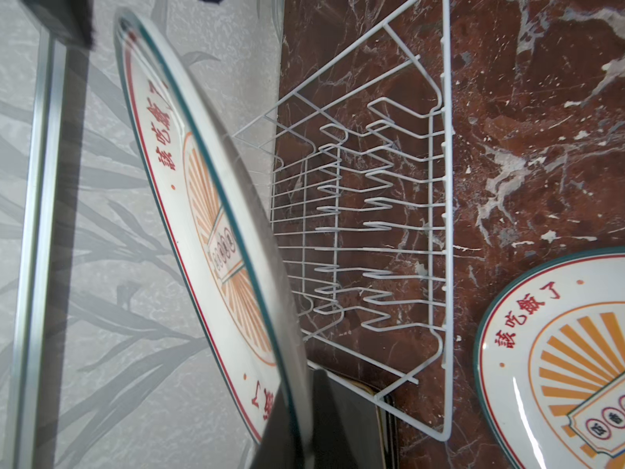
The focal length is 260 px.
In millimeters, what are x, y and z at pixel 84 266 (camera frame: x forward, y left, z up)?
(440, 389, -50)

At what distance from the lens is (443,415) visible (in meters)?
0.300

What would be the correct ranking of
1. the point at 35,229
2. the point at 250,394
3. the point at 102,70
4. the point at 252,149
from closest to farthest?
the point at 250,394 → the point at 35,229 → the point at 102,70 → the point at 252,149

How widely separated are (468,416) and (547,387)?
88mm

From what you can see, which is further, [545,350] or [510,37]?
[510,37]

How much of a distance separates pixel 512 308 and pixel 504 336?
0.026 metres

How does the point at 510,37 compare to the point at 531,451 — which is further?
the point at 510,37

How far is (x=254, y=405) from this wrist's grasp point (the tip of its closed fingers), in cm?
7.7

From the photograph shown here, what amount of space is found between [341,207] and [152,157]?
0.293m

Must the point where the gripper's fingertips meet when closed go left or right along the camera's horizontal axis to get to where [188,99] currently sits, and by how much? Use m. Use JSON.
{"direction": "left", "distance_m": 0.026}

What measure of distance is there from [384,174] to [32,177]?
1.666 feet

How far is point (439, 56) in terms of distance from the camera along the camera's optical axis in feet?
1.070

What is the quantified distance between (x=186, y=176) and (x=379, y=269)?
286 millimetres

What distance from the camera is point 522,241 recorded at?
256 millimetres

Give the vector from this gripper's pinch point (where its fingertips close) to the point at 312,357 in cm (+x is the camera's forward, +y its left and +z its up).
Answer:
(37.7, -0.3, -15.5)

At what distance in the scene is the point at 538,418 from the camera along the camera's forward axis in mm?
229

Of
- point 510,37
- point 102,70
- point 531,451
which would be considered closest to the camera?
point 531,451

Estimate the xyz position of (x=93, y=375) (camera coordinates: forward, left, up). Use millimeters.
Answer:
(451, 383, -229)

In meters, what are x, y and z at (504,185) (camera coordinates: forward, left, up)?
(0.269, -0.193, 0.046)

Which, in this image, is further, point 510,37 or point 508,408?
point 510,37

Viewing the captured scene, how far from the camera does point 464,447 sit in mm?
283

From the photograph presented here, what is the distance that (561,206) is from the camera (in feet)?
0.776

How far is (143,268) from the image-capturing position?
0.496 metres

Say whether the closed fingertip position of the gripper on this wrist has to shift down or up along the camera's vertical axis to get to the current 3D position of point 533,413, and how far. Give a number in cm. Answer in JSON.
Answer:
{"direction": "down", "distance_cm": 9.4}

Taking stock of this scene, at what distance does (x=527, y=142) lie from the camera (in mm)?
257

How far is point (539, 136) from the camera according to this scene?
0.250 m

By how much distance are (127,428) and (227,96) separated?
655 millimetres
